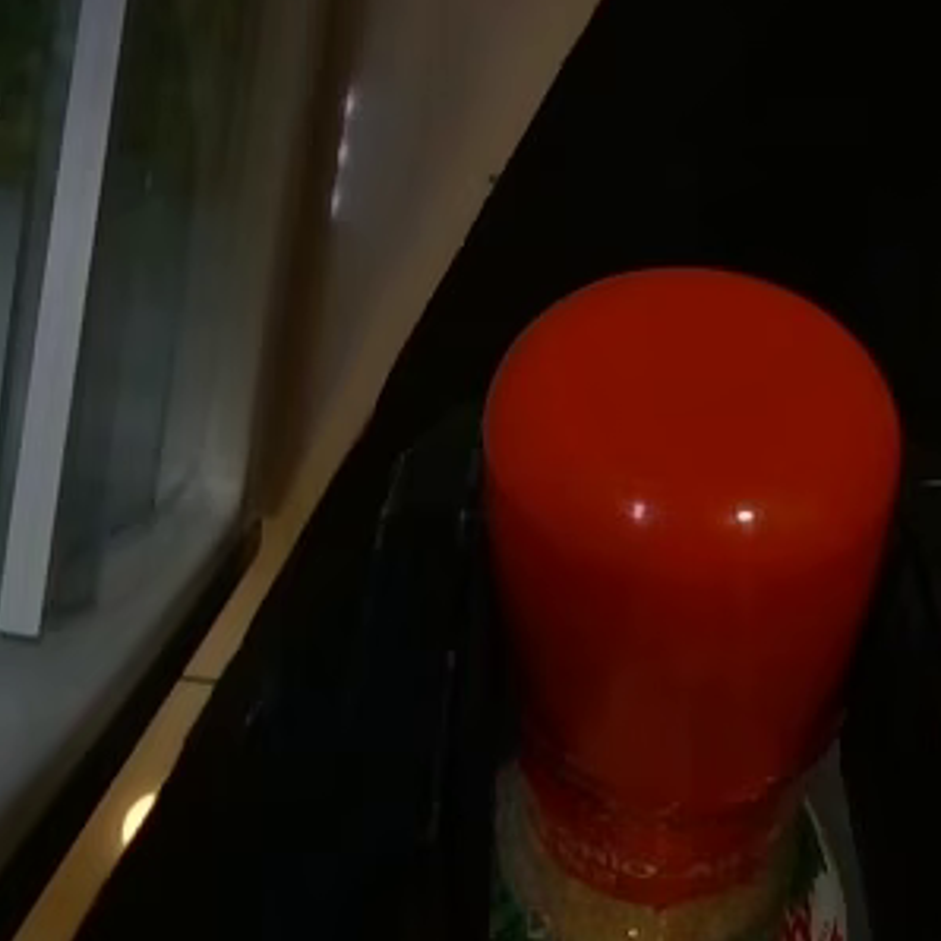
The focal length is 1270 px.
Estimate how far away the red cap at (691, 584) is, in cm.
7.8
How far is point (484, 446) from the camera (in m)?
0.08
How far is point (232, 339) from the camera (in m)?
0.52
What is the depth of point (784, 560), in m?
0.07
